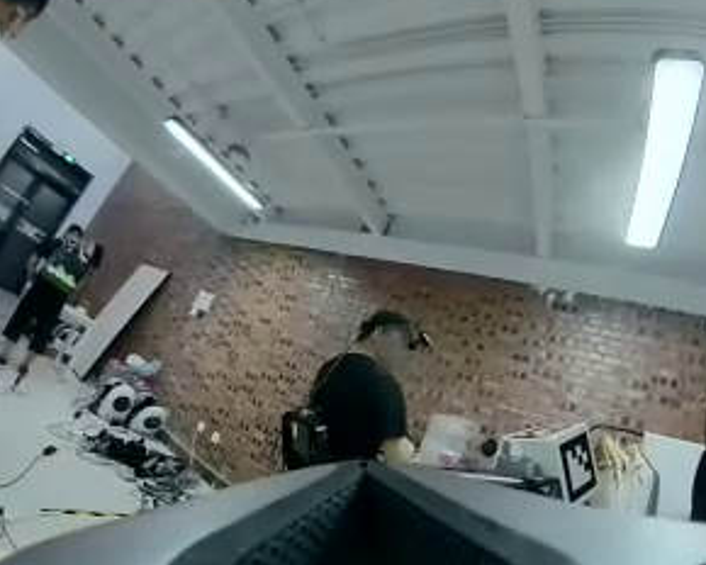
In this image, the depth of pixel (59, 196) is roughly 613 centimeters.
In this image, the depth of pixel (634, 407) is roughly 190 centimeters.
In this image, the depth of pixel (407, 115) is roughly 222 centimeters.
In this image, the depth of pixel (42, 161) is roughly 567 centimeters.
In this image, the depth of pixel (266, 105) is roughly 262 centimeters.
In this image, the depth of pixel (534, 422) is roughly 215 centimeters.
